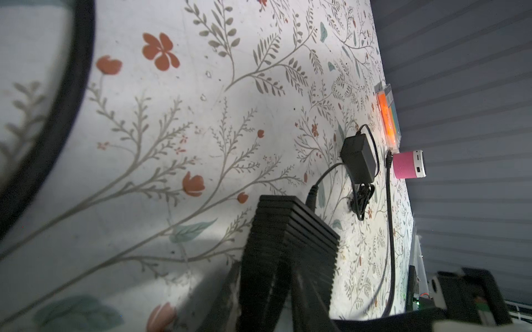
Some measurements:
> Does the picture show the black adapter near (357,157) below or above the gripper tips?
Above
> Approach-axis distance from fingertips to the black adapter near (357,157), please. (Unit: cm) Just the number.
13.8
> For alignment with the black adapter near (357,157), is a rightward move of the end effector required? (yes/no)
Yes
